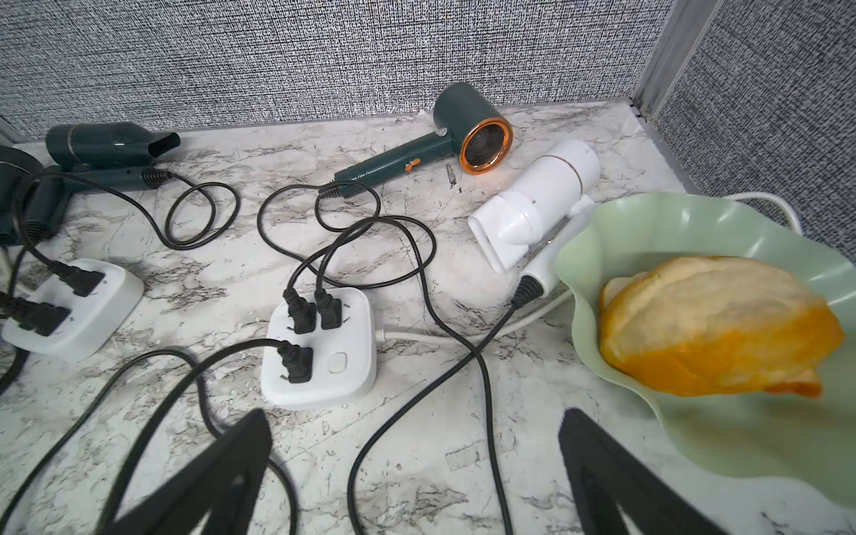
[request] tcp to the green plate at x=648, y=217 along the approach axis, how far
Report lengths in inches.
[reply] Roughly 8.8 in ahead of the tips.
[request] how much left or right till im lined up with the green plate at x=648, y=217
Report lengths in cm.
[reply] Approximately 22.8 cm right.
